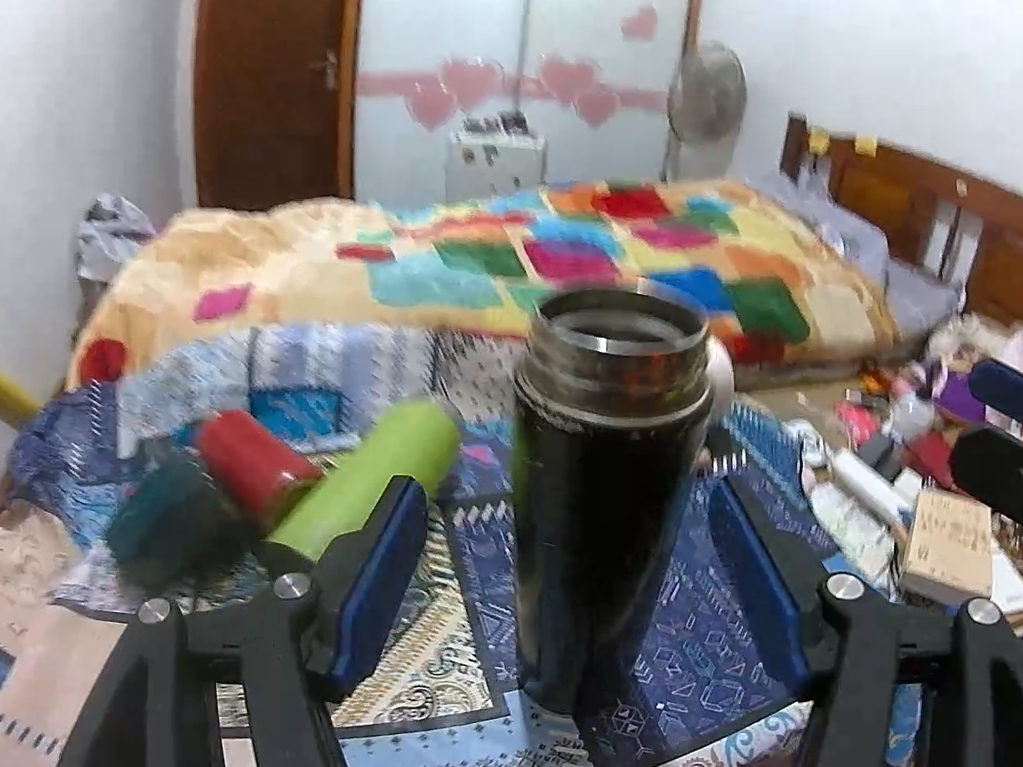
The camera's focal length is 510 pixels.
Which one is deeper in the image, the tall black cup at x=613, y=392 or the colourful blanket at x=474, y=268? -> The colourful blanket is the farther one.
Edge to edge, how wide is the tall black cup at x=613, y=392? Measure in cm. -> The tall black cup at x=613, y=392: about 5.4 centimetres.
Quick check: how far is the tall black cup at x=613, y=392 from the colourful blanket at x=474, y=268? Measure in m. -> It's about 0.669 metres.
